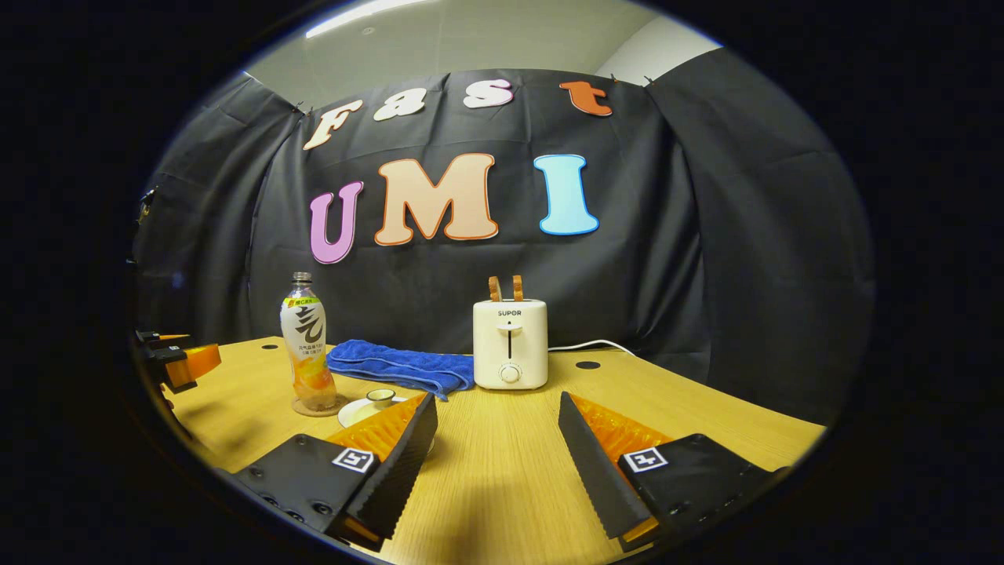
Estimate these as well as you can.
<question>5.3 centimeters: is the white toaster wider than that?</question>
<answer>Yes</answer>
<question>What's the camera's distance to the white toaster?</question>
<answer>About 41.6 centimeters</answer>
